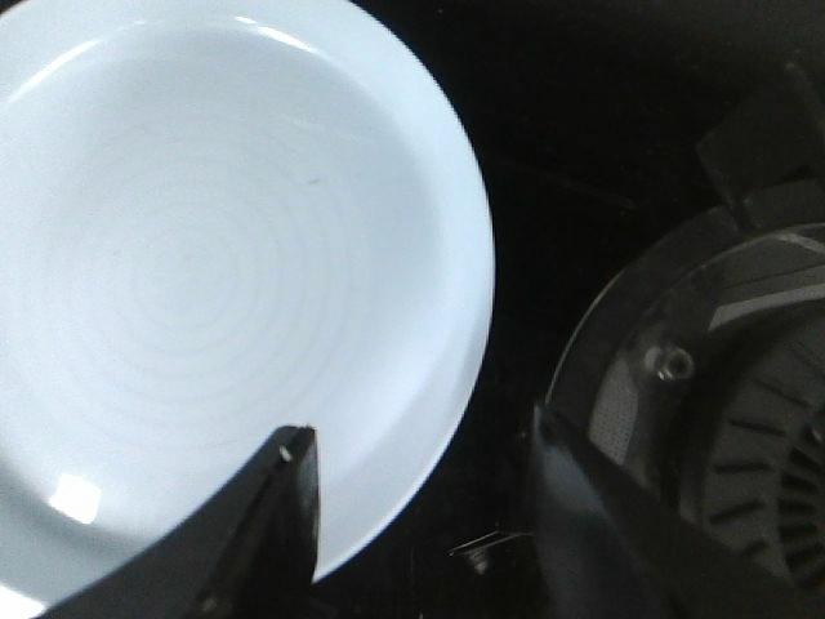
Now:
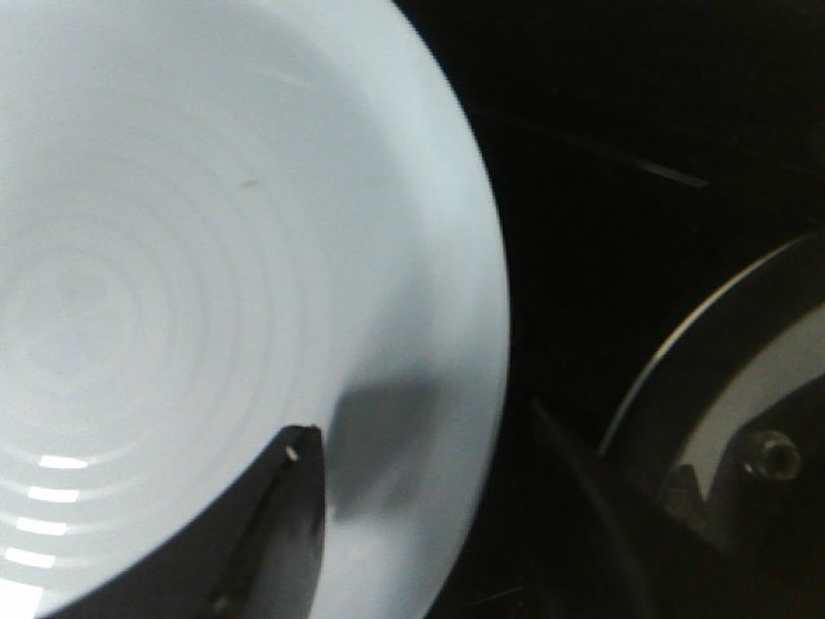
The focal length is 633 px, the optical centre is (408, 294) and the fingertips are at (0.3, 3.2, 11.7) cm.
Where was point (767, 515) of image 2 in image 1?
[672, 407]
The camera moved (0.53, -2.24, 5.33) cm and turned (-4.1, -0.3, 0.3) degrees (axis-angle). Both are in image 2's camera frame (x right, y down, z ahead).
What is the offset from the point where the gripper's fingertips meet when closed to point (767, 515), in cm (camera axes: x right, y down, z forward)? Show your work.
In image 1: (672, 407)
Lens distortion: small
With the camera's turn undone = (672, 407) rotated by (4.1, 0.3, -0.3) degrees = (674, 360)
Disparity in y = 360 − 515 = -155 px
Pixels from centre = 360 − 294 = 66 px
Depth = (focal length × move down − pixels from centre × move ahead) / disparity = (633 × (-2.24) − 66 × 5.33) / (-155) = (-1417.92 − 351.78) / (-155) = -1769.7 / (-155) = 11.4 cm
Right of the camera = (x − centre x) × depth / focal length = (767 − 408) × 11.4 / 633 = 6.5 cm
Down from the camera = (y − centre y) × depth / focal length = (515 − 294) × 11.4 / 633 = 4.0 cm
From the fingertips = (right, down, depth) − fingertips = (6.5, 4.0, 11.4) − (0.3, 3.2, 11.7) = (6.2, 0.8, -0.3) cm
Is that point where the fingertips would close? no
